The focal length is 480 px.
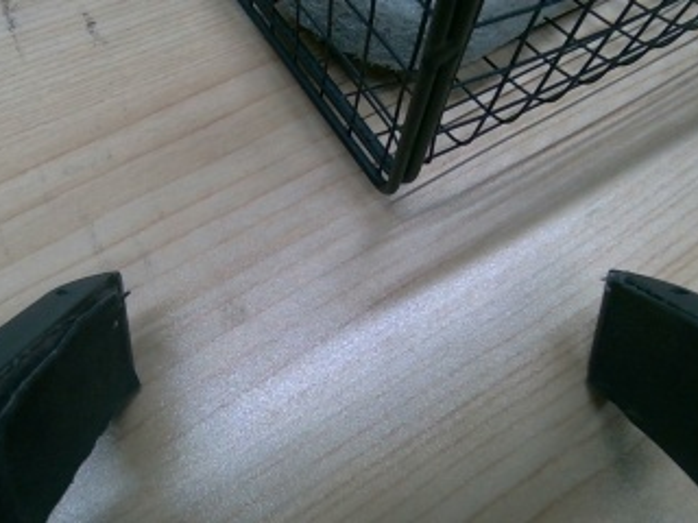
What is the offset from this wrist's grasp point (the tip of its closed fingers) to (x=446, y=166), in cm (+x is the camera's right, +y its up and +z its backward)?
(2.4, 3.1, -0.8)

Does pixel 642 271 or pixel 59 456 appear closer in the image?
pixel 59 456

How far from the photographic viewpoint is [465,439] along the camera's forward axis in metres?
0.094

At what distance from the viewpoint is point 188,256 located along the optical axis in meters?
0.106

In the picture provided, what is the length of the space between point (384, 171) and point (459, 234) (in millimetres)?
23

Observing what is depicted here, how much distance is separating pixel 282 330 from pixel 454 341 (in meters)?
0.037

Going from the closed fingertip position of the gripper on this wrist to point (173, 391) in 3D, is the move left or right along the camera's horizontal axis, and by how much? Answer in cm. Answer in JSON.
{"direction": "left", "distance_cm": 3.6}

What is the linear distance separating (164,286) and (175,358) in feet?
0.055

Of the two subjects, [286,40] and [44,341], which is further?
[286,40]

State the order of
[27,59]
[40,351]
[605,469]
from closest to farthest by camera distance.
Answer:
[40,351], [605,469], [27,59]

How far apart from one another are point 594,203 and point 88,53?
0.143 meters

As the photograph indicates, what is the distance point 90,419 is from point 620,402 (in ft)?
0.297

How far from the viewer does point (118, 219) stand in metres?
0.109

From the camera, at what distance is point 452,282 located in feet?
0.355

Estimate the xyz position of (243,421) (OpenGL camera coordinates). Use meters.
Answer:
(-0.021, -0.032, -0.092)

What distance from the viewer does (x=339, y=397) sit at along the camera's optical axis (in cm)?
9.6

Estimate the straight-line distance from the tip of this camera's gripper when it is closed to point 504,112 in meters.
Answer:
0.065

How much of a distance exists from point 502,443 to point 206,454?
5.8 centimetres

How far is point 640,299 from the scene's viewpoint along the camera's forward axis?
7.8cm

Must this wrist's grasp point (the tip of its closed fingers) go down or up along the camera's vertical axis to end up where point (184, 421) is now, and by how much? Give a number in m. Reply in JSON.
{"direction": "down", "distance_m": 0.024}

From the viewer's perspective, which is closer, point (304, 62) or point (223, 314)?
point (223, 314)

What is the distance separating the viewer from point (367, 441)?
0.304ft

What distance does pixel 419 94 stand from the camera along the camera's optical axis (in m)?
0.079

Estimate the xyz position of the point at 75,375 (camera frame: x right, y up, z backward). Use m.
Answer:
(-0.039, -0.016, -0.065)

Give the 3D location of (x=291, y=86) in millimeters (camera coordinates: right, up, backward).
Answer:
(-16, 48, -130)

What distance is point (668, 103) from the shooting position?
13.5 cm

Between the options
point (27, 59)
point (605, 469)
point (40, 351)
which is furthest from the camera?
point (27, 59)
